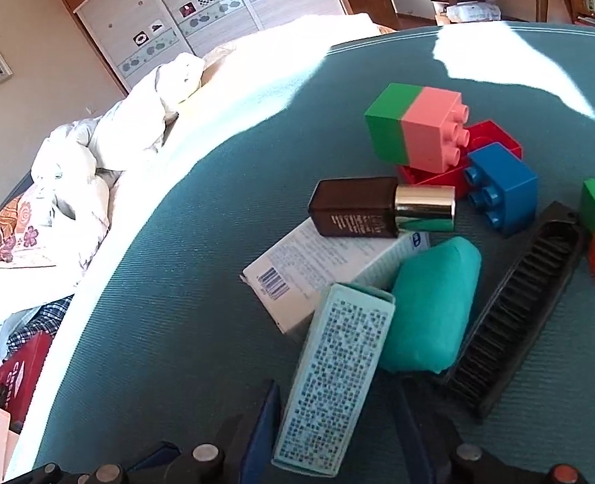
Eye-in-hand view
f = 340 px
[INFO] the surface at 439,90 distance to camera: 14.3 centimeters
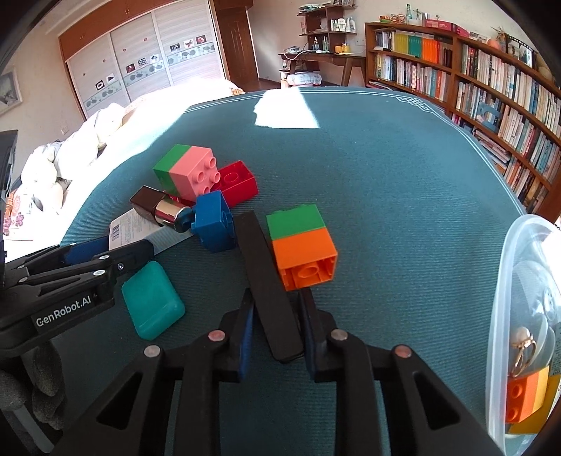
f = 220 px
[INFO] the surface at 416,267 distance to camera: 12.3 centimeters
